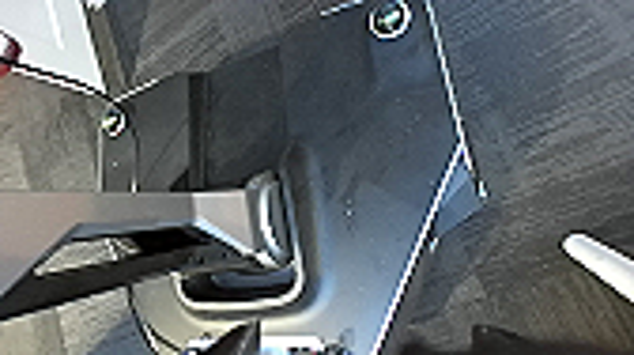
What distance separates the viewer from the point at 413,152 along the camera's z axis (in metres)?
0.421

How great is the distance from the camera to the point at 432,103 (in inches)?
16.62

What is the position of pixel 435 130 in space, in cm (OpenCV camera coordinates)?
(16.2, -6.4, 41.6)

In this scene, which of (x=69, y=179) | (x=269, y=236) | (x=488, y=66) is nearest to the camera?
(x=269, y=236)

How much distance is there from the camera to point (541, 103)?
58.9 cm

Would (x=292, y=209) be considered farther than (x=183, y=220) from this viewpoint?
Yes

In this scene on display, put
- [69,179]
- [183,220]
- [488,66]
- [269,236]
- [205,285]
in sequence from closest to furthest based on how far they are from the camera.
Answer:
1. [183,220]
2. [269,236]
3. [205,285]
4. [488,66]
5. [69,179]

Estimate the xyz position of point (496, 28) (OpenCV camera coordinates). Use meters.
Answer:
(0.356, -0.287, 0.618)

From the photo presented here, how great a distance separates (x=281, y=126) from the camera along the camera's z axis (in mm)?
537

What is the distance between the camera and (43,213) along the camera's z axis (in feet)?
0.669

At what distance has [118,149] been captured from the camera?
2.094ft

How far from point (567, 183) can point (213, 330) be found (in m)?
0.641

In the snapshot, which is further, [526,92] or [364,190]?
[526,92]

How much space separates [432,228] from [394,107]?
16.5cm

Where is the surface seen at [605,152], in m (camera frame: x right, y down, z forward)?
(0.506, -0.047, 0.555)

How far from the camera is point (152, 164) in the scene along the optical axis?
0.596 metres

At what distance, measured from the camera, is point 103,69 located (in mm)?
820

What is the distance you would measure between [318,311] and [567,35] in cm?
63.6

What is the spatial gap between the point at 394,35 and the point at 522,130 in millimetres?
330

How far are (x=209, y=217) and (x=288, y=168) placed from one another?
0.496 ft

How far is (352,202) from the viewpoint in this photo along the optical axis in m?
0.441

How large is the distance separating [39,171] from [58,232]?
3.958ft
